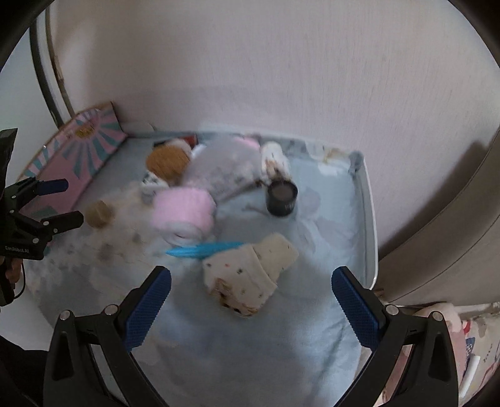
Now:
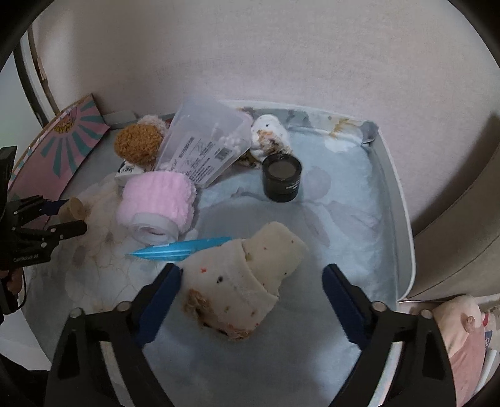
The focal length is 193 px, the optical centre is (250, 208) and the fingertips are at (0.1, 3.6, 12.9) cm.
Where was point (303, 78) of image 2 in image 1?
[304, 112]
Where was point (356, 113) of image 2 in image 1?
[346, 143]
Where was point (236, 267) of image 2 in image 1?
[251, 263]
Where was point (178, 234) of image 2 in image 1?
[202, 238]
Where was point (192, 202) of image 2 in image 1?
[213, 214]
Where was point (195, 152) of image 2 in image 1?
[216, 175]
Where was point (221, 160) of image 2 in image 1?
[236, 183]
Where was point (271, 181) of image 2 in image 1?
[273, 200]
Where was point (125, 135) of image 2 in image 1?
[159, 156]
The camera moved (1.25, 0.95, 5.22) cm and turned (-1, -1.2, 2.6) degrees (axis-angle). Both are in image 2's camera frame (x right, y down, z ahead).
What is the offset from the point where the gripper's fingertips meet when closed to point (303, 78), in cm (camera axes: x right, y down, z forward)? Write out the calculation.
In image 1: (304, 112)
Lens distortion: too large to triangulate
Depth by eye: about 16.9 cm
Right of the camera: about 5.8 cm
Down from the camera: about -14.2 cm
Offset = (right, down, depth) - fingertips = (5.8, -14.2, 16.9) - (0.1, 3.6, 12.9) = (5.7, -17.8, 4.0) cm
Would closing now pinch that exact spot? no
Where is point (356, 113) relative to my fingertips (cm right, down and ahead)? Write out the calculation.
In image 1: (346, 143)
Lens distortion: too large to triangulate
Depth by eye: about 18.2 cm
Right of the camera: about 12.5 cm
Down from the camera: about -11.2 cm
Offset = (right, down, depth) - fingertips = (12.5, -11.2, 18.2) - (0.1, 3.6, 12.9) = (12.4, -14.8, 5.3) cm
Would closing now pinch that exact spot? no
